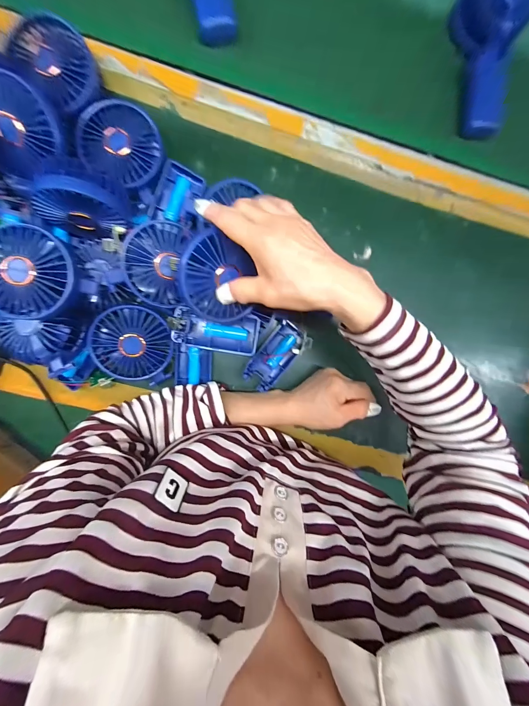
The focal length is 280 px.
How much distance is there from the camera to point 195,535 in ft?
0.591

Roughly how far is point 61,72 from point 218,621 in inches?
19.40

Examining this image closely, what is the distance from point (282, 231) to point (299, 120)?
243 mm

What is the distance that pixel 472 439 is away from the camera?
9.41 inches

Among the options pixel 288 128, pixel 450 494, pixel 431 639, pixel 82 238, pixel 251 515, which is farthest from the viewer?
pixel 288 128

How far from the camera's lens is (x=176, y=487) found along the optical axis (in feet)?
0.676

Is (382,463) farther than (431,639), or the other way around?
(382,463)

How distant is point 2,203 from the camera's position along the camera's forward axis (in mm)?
291

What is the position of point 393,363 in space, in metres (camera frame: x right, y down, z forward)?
(0.108, 0.009, 0.231)

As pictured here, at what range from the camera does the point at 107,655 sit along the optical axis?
0.118m

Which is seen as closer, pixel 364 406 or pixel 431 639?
pixel 431 639

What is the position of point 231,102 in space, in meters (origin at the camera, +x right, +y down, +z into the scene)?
(-0.041, -0.308, 0.340)

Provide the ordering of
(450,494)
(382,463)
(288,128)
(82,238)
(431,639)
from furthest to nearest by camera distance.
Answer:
(382,463)
(288,128)
(82,238)
(450,494)
(431,639)

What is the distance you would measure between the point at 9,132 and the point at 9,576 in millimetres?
368

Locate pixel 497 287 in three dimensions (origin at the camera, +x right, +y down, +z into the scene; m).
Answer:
(0.321, -0.090, 0.382)

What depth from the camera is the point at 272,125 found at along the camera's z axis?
34.6cm

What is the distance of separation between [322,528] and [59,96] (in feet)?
1.608

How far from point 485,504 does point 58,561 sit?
29.2cm

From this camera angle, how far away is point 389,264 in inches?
15.60

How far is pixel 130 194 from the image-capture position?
312 mm

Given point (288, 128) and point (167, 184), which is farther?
point (288, 128)

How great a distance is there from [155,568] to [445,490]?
233 millimetres

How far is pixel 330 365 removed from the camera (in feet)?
1.298
